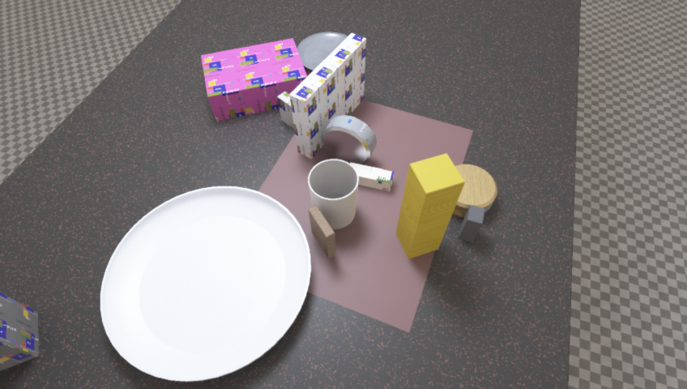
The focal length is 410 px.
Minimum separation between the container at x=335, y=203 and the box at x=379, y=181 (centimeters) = 2.6
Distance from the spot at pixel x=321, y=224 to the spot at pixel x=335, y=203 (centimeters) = 3.6
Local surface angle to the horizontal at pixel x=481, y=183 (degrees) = 0
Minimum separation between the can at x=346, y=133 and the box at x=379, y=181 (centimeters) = 0.6
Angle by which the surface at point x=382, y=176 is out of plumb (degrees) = 89
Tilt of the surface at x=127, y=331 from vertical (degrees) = 63
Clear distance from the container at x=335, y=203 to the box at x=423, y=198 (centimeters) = 6.5
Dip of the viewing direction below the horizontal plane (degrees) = 56
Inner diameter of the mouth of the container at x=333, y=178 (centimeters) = 6.7
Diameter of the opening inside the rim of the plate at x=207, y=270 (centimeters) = 27.4
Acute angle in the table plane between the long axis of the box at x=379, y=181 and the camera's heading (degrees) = 74
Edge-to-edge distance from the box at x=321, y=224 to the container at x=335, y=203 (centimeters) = 0.4
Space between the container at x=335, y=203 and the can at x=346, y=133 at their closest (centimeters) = 5.6
